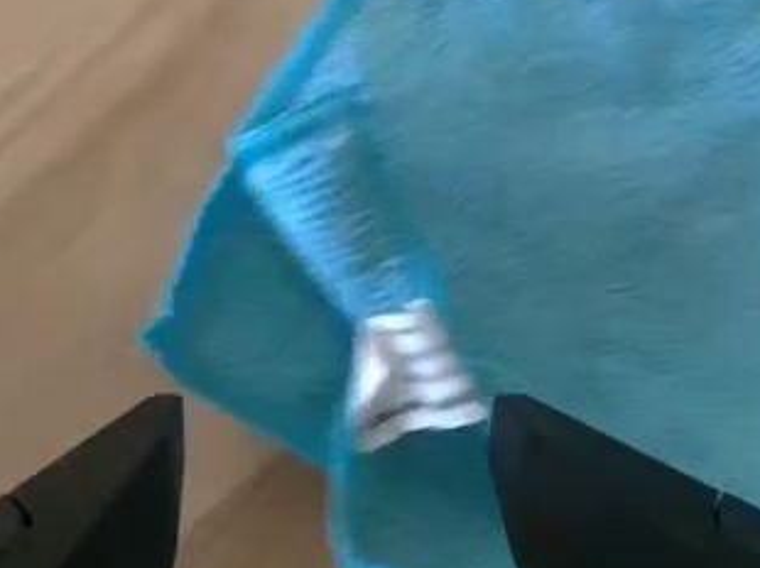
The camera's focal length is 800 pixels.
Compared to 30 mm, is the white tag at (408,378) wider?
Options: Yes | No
No
